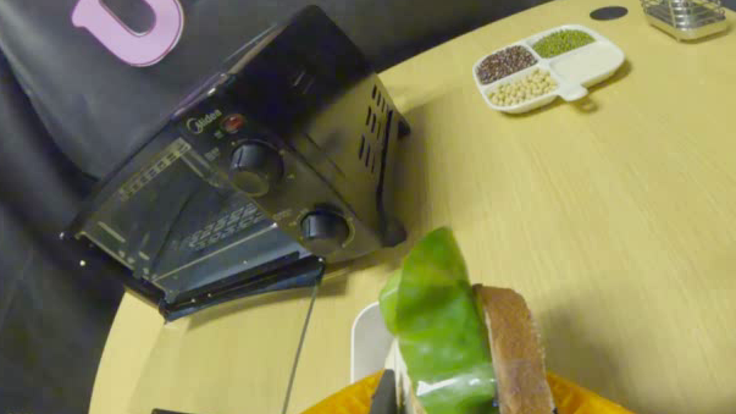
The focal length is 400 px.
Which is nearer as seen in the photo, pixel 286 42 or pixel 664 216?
pixel 664 216

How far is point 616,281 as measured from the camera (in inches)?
7.72

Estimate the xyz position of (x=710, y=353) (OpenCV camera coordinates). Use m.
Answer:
(0.170, 0.088, 0.135)

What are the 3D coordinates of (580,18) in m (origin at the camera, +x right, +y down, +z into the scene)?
(0.260, -0.290, 0.415)

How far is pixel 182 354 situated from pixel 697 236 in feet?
1.698

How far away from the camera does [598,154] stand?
25.7 cm

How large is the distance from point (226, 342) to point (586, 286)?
1.126 ft

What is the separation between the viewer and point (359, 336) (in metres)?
0.225

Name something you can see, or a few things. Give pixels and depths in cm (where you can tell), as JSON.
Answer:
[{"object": "white divided dish", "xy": [581, 65], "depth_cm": 31.4}, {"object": "wire holder", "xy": [680, 0]}, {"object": "black toaster oven", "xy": [282, 128], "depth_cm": 24.5}, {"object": "white plate", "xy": [368, 336], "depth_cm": 22.6}, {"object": "sandwich", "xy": [512, 373], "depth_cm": 9.4}]

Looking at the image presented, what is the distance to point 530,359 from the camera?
0.097 metres

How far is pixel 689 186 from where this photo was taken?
0.196 m

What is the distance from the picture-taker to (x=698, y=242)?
0.174 meters

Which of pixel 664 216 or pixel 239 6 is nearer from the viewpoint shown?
pixel 664 216

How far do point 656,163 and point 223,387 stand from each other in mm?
434

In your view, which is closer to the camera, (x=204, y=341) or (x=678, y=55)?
(x=678, y=55)

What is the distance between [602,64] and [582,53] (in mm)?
35

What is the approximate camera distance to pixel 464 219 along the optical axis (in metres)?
0.299

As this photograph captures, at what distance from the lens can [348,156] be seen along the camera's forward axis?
0.994 feet
